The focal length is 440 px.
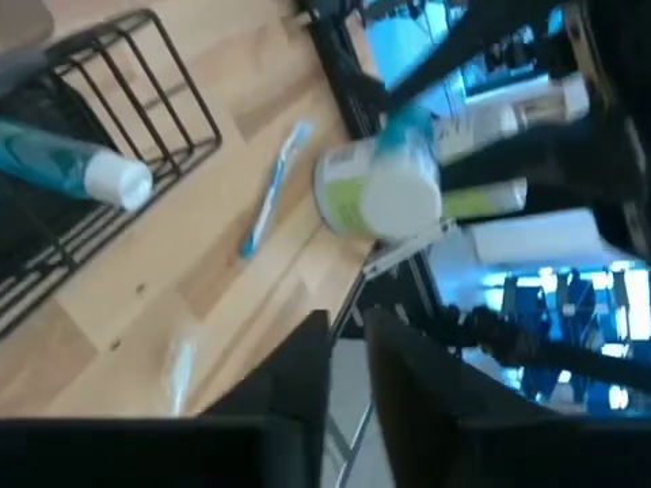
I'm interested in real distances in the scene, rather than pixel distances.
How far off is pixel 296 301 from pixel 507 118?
0.913ft

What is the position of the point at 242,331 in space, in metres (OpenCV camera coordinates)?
(-0.074, 0.077, 0.384)

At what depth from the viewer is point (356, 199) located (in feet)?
1.626

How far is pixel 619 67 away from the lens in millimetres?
153

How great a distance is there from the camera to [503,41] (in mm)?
148

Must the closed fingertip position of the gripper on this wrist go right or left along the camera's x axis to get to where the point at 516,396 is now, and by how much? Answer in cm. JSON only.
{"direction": "right", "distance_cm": 2.1}

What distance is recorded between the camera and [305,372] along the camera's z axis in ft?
0.233

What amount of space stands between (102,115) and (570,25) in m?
0.273

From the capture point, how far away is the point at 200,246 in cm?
35.5

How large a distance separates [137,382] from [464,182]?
24.6cm

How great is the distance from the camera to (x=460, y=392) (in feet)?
0.213

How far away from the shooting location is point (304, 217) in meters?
0.494

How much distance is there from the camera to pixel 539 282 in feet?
15.442

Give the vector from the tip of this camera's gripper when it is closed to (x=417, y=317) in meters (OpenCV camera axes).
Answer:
(0.153, 0.110, 0.665)

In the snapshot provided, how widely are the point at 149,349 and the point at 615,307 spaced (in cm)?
506.4

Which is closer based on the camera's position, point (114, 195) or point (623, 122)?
point (623, 122)

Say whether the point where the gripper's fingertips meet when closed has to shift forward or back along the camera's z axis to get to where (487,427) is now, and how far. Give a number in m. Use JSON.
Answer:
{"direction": "back", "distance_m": 0.058}

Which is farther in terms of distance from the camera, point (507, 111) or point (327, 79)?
point (327, 79)

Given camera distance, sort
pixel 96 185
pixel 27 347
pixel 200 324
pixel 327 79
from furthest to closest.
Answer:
pixel 327 79, pixel 200 324, pixel 27 347, pixel 96 185

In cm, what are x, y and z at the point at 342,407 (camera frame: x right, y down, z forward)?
(8.3, 82.0, 219.6)

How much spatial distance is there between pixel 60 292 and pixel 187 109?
7.11 inches

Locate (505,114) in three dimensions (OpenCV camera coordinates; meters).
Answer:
(0.175, -0.126, 0.433)

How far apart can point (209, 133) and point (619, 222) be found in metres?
0.307

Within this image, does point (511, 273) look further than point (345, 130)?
Yes

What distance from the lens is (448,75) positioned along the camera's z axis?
6.05 inches

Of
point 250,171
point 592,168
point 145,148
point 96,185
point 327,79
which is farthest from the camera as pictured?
point 327,79

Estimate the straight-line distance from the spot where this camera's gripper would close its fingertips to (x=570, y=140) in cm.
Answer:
10.9
